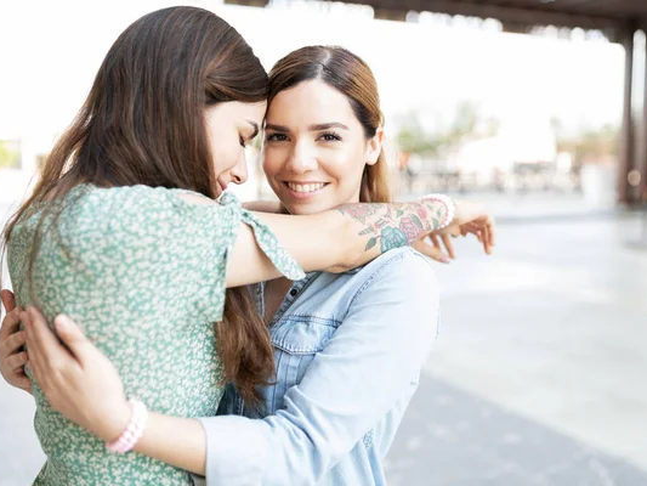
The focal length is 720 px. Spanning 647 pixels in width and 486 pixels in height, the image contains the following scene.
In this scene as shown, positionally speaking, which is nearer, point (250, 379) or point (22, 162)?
point (250, 379)

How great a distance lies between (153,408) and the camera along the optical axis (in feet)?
2.82

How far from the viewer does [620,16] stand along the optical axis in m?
13.1

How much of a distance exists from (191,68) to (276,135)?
35 cm

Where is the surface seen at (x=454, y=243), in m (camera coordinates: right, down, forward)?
(1.62, 0.01, 8.93)

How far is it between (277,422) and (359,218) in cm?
32

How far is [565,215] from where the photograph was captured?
40.0ft

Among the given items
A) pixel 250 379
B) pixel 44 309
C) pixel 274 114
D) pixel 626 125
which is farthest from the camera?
pixel 626 125

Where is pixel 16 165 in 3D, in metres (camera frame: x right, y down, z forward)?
(-6.60, -1.66, 15.28)

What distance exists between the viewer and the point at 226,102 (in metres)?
0.96

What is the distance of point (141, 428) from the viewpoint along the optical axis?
2.69 ft

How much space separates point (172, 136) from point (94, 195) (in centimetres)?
15

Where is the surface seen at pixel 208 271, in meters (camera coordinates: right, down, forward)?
(-0.13, 0.03, 0.83)

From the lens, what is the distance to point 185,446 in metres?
0.84

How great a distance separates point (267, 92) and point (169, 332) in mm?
450

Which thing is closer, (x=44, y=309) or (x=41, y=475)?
(x=44, y=309)

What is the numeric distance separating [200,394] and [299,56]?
60 cm

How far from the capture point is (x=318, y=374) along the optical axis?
96 centimetres

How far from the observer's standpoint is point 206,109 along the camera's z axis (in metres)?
0.94

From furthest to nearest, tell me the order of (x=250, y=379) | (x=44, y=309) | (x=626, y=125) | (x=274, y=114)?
(x=626, y=125), (x=274, y=114), (x=250, y=379), (x=44, y=309)

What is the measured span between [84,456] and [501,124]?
16062 mm

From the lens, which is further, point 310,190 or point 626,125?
point 626,125

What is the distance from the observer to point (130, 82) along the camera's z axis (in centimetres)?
90
